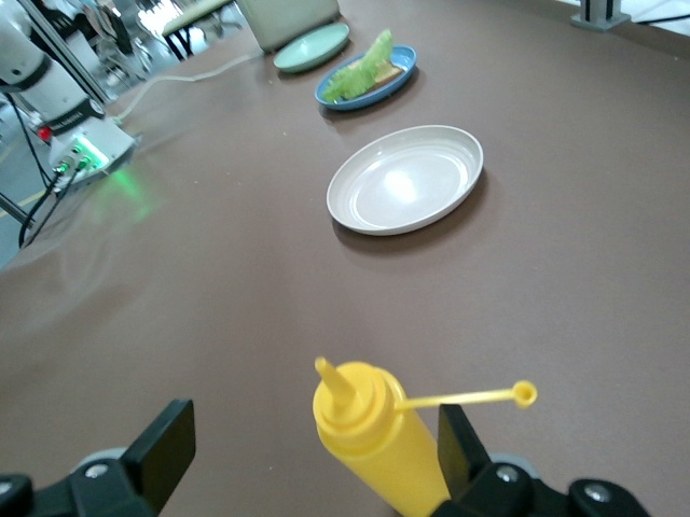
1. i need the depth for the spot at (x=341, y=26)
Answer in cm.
Approx. 102.8 centimeters
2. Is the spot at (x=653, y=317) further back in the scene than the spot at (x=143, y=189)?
No
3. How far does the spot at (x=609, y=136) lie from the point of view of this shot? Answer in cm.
Approx. 46.5 centimeters
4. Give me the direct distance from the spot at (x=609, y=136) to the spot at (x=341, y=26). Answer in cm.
Approx. 78.1 centimeters
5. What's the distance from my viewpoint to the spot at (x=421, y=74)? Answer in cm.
Approx. 74.0 centimeters
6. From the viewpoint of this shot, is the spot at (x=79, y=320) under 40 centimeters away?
No
